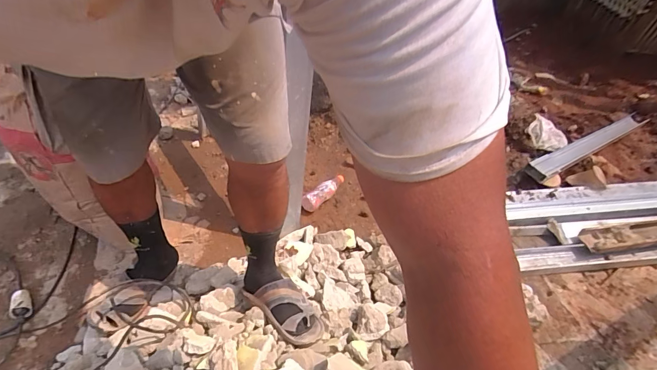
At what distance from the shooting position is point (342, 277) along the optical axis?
0.97 metres

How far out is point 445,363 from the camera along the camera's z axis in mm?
231

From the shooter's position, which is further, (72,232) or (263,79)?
(72,232)

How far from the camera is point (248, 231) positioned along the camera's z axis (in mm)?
728

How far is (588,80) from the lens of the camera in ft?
7.67

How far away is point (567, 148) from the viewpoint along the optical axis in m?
1.48

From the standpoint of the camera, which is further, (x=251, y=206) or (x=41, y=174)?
(x=41, y=174)

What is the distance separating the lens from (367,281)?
1.00 m

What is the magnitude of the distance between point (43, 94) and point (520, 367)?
69.1cm

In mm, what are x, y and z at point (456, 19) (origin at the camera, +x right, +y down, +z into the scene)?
(64, -83, 183)

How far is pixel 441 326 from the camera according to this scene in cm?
22.7

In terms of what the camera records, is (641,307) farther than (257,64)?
Yes

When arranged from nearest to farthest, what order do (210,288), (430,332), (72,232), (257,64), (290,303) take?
(430,332) < (257,64) < (290,303) < (210,288) < (72,232)

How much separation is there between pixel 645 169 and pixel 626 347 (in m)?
1.03

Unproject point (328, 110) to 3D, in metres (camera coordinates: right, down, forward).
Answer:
(-0.003, -0.316, 1.536)

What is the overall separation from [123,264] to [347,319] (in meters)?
0.63

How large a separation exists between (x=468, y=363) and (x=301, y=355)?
0.49 m

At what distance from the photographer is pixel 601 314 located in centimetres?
97.6

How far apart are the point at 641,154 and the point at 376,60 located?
78.26 inches

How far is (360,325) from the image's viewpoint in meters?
0.83

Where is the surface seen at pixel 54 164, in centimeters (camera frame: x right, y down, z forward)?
(-62.0, -4.6, 79.7)

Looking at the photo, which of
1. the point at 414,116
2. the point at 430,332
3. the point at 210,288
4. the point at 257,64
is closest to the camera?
the point at 414,116

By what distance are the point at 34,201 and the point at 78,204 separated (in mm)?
369
